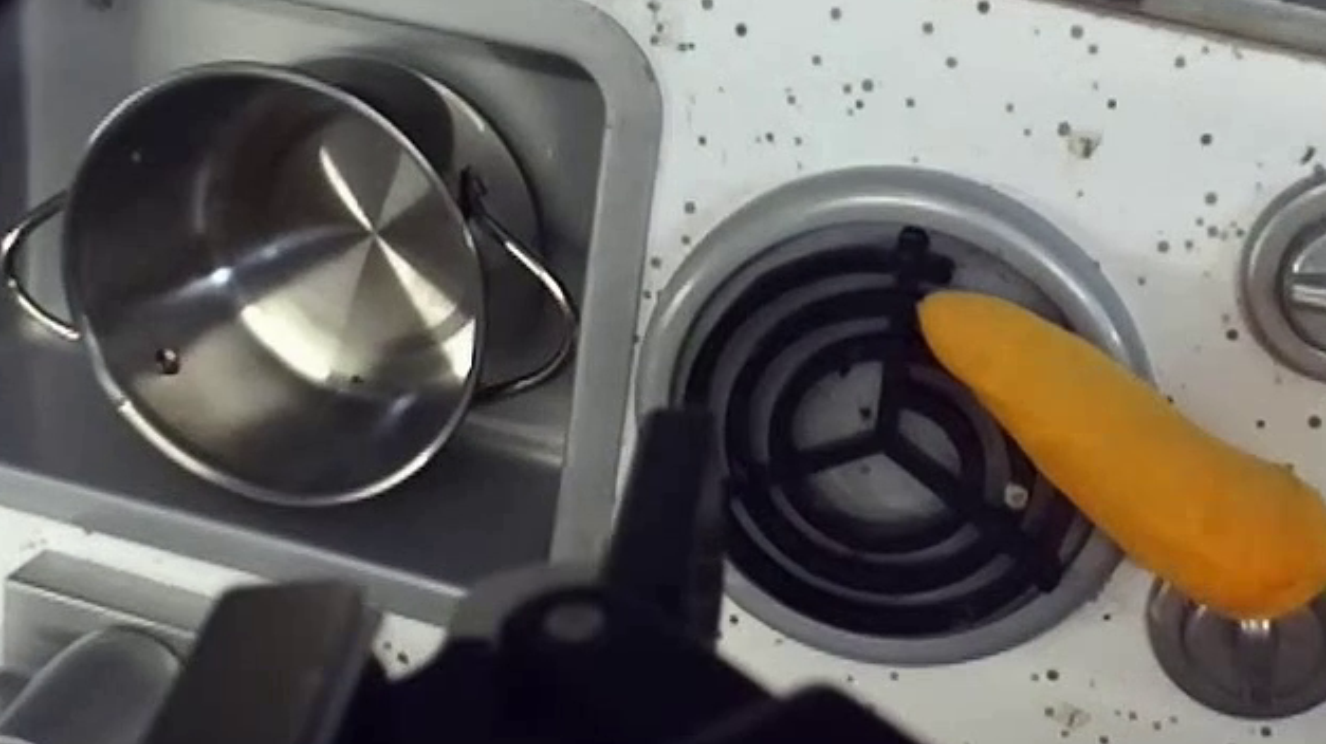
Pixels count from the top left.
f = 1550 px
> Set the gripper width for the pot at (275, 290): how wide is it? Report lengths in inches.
Roughly 4.9 inches.
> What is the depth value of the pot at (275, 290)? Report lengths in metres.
The pot at (275, 290) sits about 0.465 metres away.
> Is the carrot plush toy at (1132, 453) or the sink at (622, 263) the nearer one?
I'd say the carrot plush toy.
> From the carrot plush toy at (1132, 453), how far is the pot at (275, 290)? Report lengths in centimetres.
Approximately 26.8 centimetres.
